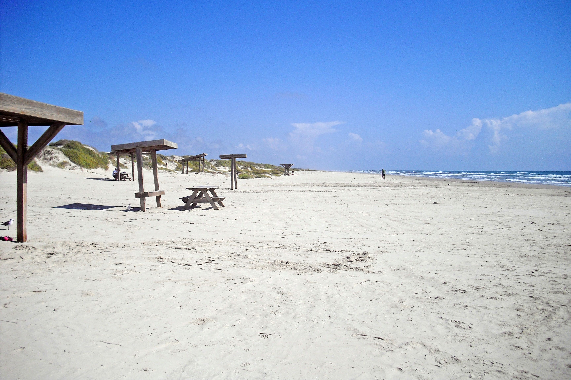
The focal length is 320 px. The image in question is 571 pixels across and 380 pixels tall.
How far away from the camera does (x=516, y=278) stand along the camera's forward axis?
4.21 m

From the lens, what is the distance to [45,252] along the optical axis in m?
4.77

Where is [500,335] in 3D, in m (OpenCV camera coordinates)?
(1.93, 1.31, 2.85)

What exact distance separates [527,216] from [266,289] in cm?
881

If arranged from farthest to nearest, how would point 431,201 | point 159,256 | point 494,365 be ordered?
point 431,201 → point 159,256 → point 494,365

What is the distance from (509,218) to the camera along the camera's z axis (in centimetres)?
873

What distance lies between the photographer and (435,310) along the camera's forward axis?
10.9 feet

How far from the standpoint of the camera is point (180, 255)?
16.6ft

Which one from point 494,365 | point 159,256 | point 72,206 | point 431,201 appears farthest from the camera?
point 431,201

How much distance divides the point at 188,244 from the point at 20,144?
3166 mm

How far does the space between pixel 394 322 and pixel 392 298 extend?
59cm

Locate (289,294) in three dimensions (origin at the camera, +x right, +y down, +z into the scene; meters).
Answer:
(0.05, 1.22, 3.70)

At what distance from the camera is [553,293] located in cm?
373

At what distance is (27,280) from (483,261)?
20.5 ft

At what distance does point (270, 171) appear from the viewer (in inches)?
2062

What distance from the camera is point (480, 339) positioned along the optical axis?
110 inches

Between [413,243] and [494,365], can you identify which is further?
[413,243]

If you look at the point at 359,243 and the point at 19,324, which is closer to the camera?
the point at 19,324

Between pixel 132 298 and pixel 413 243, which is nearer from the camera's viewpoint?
pixel 132 298

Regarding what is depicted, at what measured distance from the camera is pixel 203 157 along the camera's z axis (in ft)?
110

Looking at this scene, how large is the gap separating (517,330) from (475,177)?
52.6 meters

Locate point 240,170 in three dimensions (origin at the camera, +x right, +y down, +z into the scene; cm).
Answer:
(-603, -260, 4266)

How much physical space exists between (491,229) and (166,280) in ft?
23.2
